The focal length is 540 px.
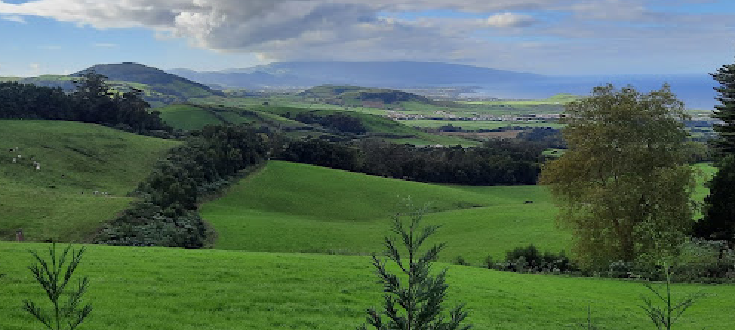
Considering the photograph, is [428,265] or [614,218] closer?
[428,265]

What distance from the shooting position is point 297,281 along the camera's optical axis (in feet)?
72.9

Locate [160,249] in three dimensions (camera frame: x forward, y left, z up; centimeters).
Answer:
(2952, 1116, -456)

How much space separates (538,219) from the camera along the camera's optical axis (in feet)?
189

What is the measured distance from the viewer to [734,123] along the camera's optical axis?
4954 cm

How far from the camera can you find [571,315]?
2247 cm

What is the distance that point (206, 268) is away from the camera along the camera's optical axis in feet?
75.5

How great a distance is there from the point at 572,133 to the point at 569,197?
14.8 feet

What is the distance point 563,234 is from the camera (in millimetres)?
50191

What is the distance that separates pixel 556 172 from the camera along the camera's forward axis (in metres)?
37.2

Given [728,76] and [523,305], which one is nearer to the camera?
[523,305]

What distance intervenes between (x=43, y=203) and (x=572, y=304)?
4299cm

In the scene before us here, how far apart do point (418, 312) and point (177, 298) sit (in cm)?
1428

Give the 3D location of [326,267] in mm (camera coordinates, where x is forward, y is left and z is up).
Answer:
(25648, 1918, -4833)

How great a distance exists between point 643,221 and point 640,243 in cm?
149

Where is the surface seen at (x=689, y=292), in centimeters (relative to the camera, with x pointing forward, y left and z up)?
(2799, -1692, -668)

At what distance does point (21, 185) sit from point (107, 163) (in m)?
18.8

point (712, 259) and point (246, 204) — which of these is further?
point (246, 204)

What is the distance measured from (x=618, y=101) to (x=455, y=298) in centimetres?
2004

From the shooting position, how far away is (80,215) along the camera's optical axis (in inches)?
1716

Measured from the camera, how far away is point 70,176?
67.7m

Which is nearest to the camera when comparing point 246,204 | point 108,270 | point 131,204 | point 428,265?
point 428,265

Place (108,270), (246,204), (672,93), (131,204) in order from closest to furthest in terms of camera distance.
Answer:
(108,270)
(672,93)
(131,204)
(246,204)
